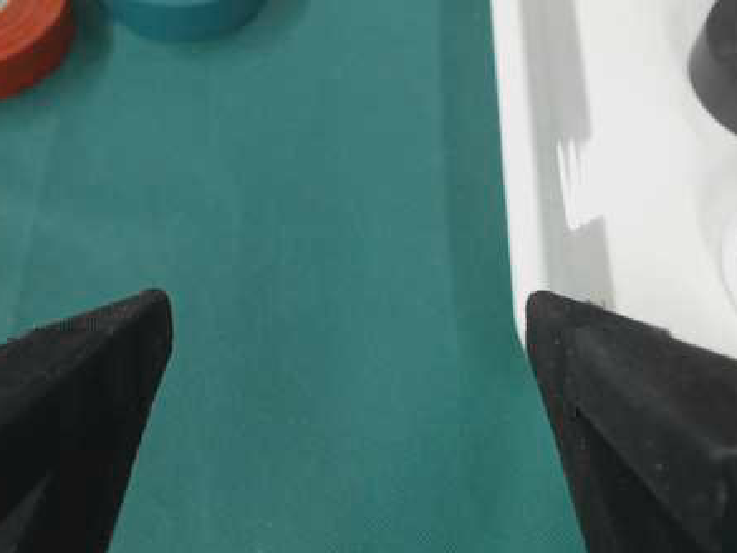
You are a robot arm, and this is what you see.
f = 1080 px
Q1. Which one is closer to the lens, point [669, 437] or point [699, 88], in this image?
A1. point [669, 437]

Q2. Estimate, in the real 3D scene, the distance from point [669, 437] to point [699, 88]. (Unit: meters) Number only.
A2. 0.316

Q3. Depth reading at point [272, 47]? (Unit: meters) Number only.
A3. 0.394

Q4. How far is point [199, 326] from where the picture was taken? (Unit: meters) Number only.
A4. 0.334

